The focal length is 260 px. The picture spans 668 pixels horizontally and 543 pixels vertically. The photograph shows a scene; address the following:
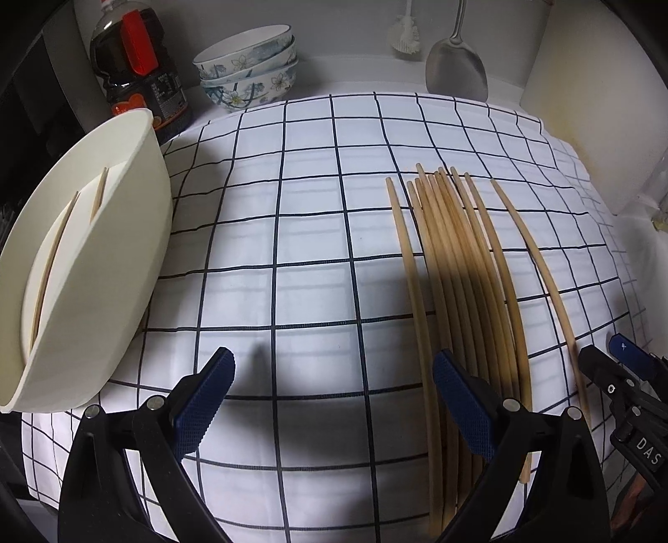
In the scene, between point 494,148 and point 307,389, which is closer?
point 307,389

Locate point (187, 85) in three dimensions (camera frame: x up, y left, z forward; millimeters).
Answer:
(288, 218, 252)

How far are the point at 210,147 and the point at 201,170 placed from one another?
0.105 ft

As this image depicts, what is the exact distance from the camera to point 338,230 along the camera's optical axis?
167mm

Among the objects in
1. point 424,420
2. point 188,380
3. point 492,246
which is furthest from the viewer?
point 492,246

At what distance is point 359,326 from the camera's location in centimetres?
13.9

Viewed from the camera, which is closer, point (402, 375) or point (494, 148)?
point (402, 375)

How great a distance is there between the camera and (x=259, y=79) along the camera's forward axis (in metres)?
0.20

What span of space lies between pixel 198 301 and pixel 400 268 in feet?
0.42

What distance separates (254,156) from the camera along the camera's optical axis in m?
0.21

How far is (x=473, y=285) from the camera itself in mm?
144

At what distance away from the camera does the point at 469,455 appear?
0.327 ft

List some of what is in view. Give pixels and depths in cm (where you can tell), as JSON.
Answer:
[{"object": "metal spatula", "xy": [457, 71]}, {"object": "cream oval tray", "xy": [104, 267]}, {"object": "checked cloth", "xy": [309, 233], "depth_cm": 16.7}, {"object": "soy sauce bottle", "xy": [133, 71]}]

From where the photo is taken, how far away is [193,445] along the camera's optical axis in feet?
0.21

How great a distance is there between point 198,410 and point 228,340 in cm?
6.6

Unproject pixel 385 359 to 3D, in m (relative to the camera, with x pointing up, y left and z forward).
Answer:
(-0.043, -0.027, 0.130)

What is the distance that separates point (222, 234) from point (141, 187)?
0.230 feet

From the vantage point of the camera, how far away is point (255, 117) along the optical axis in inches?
8.53
